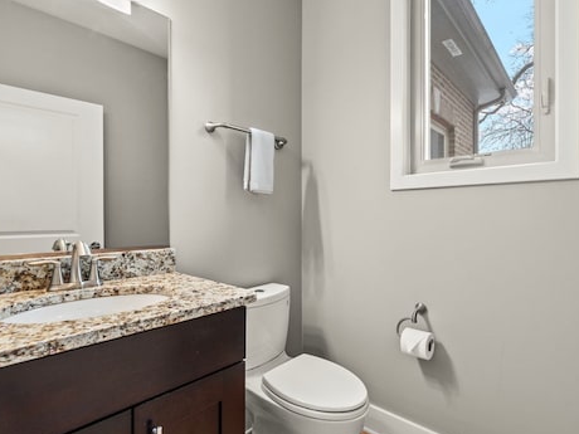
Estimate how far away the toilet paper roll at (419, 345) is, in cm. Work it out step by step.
Edges: (399, 343), (434, 343)
True size ≈ 15.2 cm
Size in the image = 434 − 399 = 35 px
Focal length ≈ 340 px
Distance = focal length × true size ÷ size in the image = 340 × 15.2 ÷ 35 = 147.7 cm
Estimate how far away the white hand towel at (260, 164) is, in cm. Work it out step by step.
Edges: (263, 130), (259, 193)
True size ≈ 30.5 cm
Size in the image = √((263 − 259)² + (193 − 130)²) = 63 px
Distance = focal length × true size ÷ size in the image = 340 × 30.5 ÷ 63 = 164.6 cm
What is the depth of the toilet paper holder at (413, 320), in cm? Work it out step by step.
Edges: (396, 334), (425, 305)
True size ≈ 18.7 cm
Size in the image = √((425 − 396)² + (334 − 305)²) = 41 px
Distance = focal length × true size ÷ size in the image = 340 × 18.7 ÷ 41 = 155.1 cm
